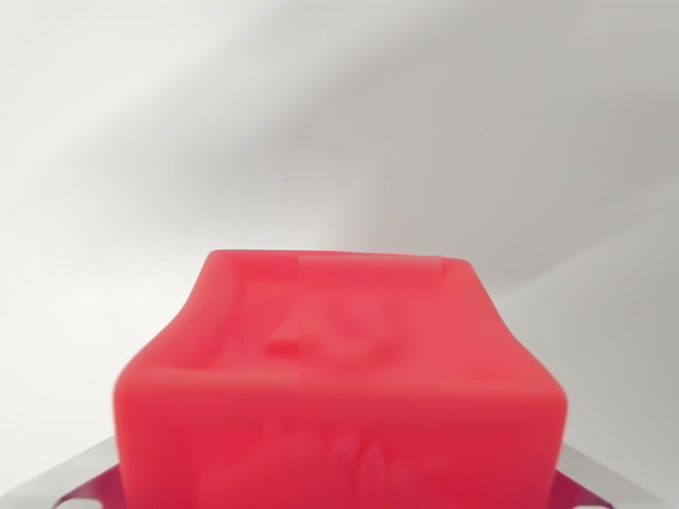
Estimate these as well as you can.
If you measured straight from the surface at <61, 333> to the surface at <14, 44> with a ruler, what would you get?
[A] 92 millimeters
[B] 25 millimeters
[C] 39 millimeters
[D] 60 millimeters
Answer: A
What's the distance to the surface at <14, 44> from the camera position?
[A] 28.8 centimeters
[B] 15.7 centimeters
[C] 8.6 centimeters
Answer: B
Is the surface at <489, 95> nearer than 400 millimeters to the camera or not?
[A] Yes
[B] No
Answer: A
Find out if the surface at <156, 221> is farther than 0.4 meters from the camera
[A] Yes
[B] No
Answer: B
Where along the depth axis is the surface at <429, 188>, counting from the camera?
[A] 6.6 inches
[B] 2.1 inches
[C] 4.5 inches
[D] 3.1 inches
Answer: A
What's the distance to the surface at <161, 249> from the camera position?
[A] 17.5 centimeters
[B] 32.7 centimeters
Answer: A
